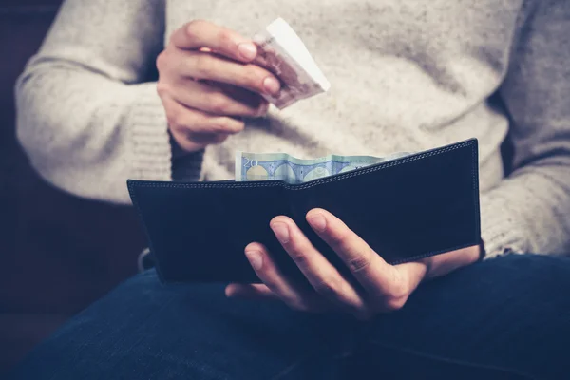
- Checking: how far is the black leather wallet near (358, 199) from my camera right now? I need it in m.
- Roughly 0.376 metres.
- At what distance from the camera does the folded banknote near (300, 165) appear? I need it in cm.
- Its depth is about 40.7 centimetres.
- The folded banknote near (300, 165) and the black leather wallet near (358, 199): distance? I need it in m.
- It comes to 0.049 metres.
